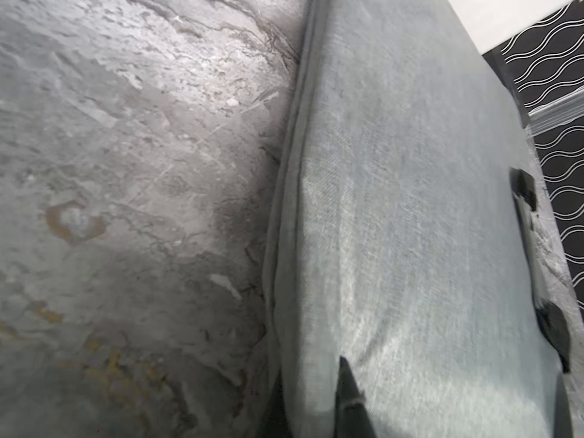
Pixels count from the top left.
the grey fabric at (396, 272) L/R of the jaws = right
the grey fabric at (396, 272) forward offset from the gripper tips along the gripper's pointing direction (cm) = 3.1
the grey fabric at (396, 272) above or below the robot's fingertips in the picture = above
